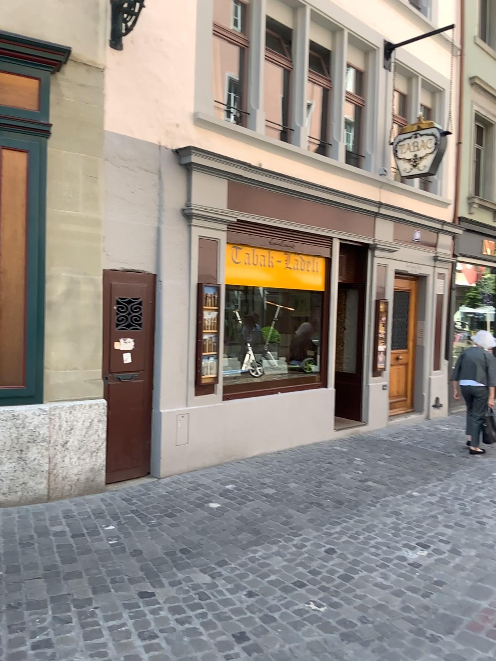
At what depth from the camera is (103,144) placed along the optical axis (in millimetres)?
4727

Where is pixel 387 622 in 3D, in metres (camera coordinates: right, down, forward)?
(0.75, 1.58, 2.97)

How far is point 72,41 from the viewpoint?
14.8 feet

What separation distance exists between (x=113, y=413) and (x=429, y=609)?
9.69ft

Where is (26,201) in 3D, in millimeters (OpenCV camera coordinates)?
(-1735, -989, 4285)

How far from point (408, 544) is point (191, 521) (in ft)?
5.21

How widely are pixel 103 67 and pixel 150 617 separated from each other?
421 centimetres

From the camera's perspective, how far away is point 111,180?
4805 mm

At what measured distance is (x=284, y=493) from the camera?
192 inches

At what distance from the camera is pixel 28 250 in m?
4.32

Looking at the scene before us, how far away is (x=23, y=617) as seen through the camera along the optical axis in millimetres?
2834

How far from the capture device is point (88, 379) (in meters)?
4.67

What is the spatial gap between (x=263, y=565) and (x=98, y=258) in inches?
110

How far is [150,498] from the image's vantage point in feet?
15.0

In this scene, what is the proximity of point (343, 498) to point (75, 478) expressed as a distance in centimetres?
230

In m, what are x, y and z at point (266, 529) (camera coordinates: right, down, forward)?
(0.13, 1.49, 4.08)

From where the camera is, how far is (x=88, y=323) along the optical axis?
4.66m

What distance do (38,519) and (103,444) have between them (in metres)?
0.83

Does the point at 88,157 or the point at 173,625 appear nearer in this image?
the point at 173,625
